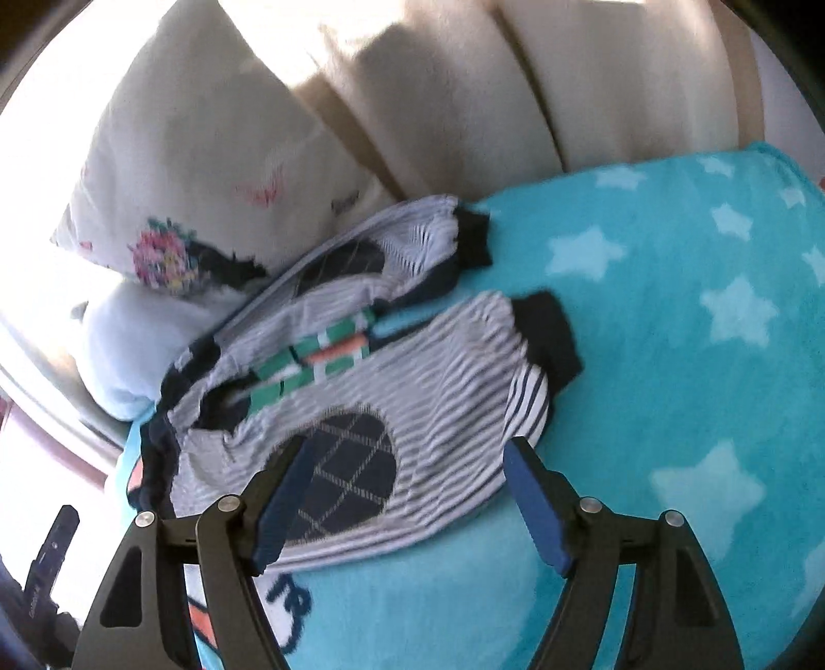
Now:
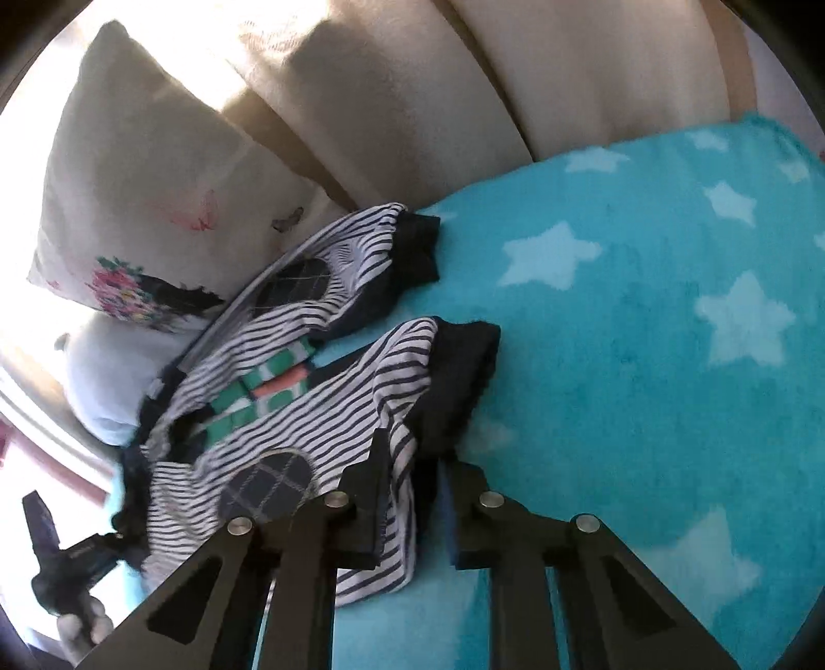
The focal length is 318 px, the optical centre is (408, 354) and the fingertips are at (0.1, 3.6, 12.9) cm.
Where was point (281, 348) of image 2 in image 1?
[343, 317]
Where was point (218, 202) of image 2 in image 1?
[285, 177]
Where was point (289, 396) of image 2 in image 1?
[350, 361]
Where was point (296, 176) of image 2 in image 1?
[357, 163]
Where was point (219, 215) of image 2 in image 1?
[284, 190]
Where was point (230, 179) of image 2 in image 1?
[299, 156]
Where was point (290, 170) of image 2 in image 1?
[352, 157]
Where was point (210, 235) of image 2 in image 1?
[272, 208]
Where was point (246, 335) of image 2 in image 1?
[305, 304]
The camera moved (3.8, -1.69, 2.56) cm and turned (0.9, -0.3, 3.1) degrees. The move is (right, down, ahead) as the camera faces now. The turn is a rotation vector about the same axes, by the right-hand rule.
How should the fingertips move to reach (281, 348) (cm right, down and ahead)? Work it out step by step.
Same point in image 1: (343, 317)
Lens distortion: too large to triangulate
Depth by eye ≈ 20.3 cm
Right of the camera ≈ -8.6 cm
Down from the camera ≈ -0.4 cm
From the fingertips = (right, down, depth) − fingertips = (-8.6, -0.4, 20.3) − (0.1, 3.6, 12.9) = (-8.7, -4.0, 7.4) cm
Would closing now pinch that exact spot? no
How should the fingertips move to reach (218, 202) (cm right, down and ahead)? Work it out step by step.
Same point in image 1: (285, 177)
Lens distortion: too large to triangulate
Depth by eye ≈ 18.6 cm
Right of the camera ≈ -14.3 cm
Down from the camera ≈ -11.4 cm
From the fingertips = (right, down, depth) − fingertips = (-14.3, -11.4, 18.6) − (0.1, 3.6, 12.9) = (-14.4, -15.0, 5.7) cm
Would closing now pinch that exact spot? no
